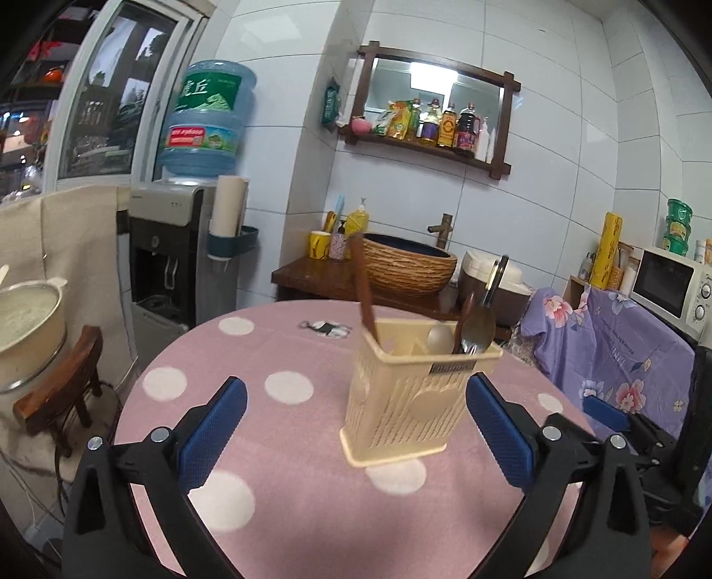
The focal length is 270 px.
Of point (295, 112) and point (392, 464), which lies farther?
point (295, 112)

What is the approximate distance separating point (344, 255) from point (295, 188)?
36.6cm

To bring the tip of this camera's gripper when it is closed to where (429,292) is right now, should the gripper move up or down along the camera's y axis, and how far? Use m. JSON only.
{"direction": "up", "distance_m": 0.056}

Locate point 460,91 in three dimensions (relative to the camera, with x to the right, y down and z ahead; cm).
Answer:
(47.4, -94.4, 91.5)

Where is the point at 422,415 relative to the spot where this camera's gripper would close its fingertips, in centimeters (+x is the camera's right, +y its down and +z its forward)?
(6.6, 8.1, 11.9)

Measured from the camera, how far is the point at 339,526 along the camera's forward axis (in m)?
0.187

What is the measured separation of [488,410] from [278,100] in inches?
39.00

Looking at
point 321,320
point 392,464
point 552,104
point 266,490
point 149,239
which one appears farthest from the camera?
point 552,104

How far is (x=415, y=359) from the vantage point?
21.1 cm

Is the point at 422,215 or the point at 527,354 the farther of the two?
the point at 422,215

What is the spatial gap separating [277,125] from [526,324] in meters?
1.029

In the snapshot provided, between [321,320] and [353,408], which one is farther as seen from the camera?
[321,320]

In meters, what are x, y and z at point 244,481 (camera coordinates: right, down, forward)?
(-0.112, 0.182, 0.211)

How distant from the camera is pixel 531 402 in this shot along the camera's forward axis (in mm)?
413

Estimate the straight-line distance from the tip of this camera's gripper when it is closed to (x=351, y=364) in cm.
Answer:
33.3

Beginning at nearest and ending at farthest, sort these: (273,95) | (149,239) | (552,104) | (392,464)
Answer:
(392,464) → (149,239) → (273,95) → (552,104)

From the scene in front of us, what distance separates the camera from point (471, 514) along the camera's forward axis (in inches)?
8.12

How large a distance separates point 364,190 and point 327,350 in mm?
885

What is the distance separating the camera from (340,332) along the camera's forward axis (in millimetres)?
552

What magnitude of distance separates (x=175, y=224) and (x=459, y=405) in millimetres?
751

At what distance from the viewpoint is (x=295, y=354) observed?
1.470 feet

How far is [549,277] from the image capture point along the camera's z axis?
3.641 feet

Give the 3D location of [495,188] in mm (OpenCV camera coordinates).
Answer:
(623, -495, 1037)

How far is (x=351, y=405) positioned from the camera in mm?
272

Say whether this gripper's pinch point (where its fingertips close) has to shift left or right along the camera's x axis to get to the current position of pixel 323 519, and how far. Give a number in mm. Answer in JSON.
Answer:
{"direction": "left", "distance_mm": 30}

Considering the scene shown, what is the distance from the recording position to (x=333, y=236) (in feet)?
3.588
